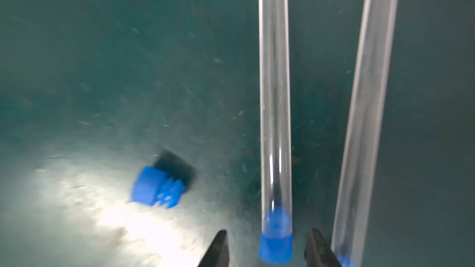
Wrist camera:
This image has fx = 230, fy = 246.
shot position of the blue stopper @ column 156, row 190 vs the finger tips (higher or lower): higher
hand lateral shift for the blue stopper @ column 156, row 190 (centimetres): left: 5.2
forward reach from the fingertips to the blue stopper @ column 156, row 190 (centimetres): 2.1
